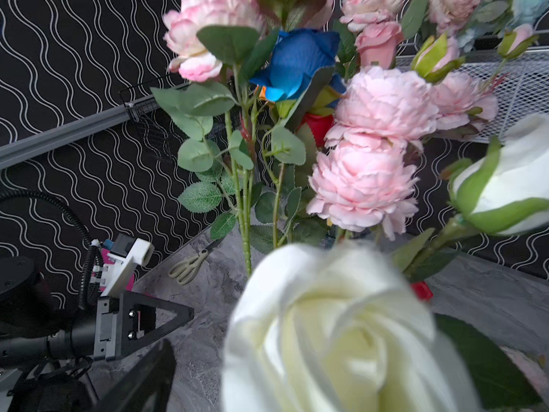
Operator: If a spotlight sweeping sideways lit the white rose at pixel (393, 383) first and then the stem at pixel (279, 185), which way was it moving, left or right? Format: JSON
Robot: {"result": "left"}
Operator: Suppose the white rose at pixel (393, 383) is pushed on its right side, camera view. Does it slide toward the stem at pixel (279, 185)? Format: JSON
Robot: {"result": "yes"}
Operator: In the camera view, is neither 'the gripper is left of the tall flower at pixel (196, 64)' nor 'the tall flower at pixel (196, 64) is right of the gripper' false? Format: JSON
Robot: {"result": "no"}
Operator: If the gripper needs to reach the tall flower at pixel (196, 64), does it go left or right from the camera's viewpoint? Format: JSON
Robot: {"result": "left"}
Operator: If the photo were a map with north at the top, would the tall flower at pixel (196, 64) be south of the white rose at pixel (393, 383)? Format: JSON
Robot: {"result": "no"}
